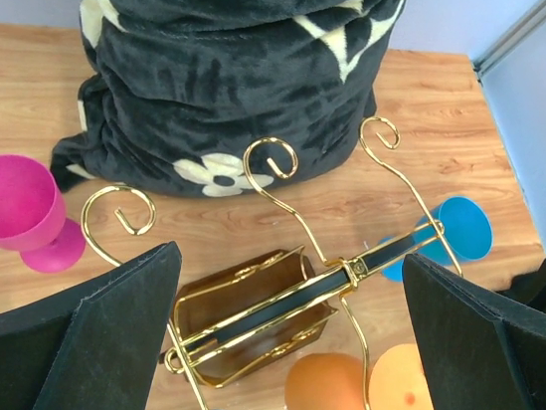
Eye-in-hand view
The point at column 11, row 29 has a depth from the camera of 59.7 centimetres.
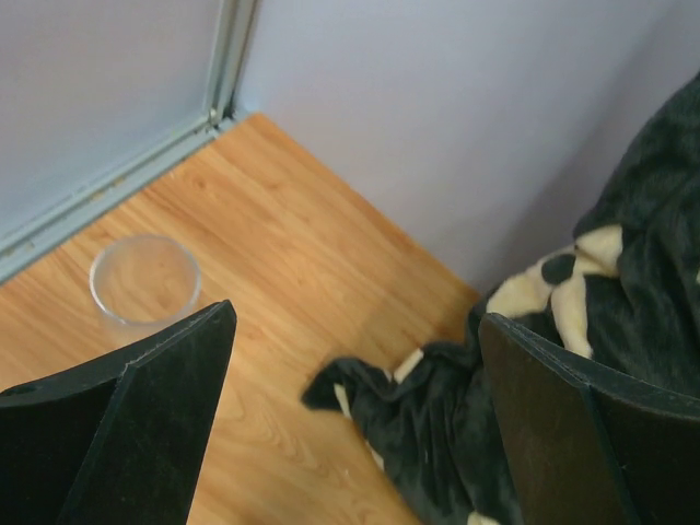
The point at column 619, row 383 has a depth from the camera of 8.7 centimetres.
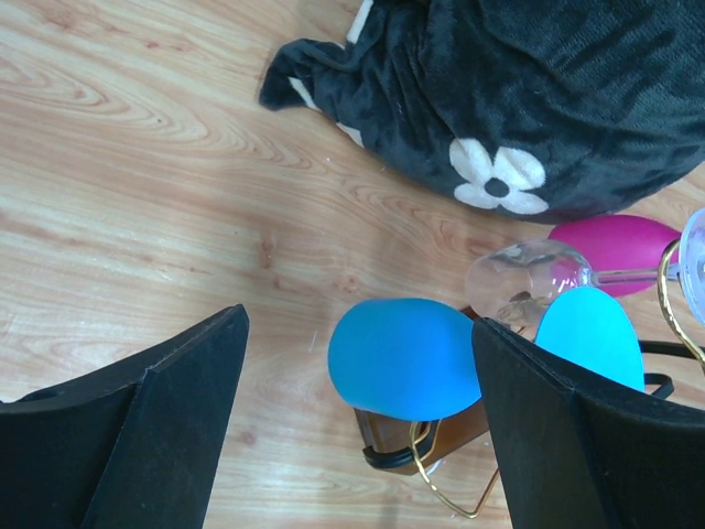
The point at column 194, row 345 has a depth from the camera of 10.6 centimetres.
